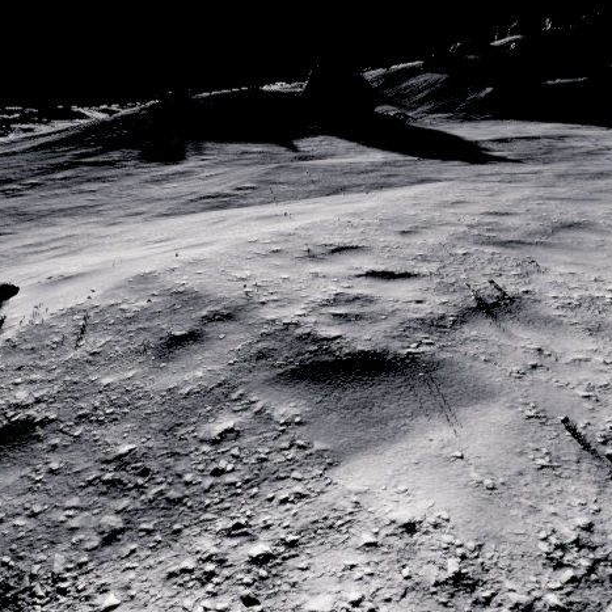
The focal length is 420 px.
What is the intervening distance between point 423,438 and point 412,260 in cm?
318

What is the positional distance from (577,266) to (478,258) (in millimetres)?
1063

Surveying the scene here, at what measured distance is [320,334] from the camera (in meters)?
3.18

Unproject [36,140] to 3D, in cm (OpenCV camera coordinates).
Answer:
(-1899, -1149, 2973)

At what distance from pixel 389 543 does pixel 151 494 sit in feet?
4.01

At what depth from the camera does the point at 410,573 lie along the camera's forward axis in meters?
1.50

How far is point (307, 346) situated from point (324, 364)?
25cm

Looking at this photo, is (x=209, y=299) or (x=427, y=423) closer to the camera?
(x=427, y=423)

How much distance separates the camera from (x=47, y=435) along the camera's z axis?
2.49 meters

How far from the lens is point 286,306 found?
3.65 meters

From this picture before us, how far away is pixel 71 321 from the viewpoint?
12.1 ft

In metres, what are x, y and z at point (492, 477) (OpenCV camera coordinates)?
(0.86, 0.80, 1.92)

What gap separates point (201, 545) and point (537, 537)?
4.62 feet

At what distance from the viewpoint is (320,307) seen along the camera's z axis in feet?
12.0

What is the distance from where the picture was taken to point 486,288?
4207 mm

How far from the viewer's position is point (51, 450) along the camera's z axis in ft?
7.83

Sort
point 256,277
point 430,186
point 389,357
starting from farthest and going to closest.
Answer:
point 430,186
point 256,277
point 389,357

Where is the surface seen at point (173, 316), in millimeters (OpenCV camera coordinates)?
(-1154, 100, 3603)

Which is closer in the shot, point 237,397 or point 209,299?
point 237,397

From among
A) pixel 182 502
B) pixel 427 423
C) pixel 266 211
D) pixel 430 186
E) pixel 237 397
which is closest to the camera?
pixel 182 502

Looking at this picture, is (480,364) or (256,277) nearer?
(480,364)

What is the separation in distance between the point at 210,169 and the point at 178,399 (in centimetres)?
1618

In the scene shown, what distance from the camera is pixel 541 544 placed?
162 centimetres
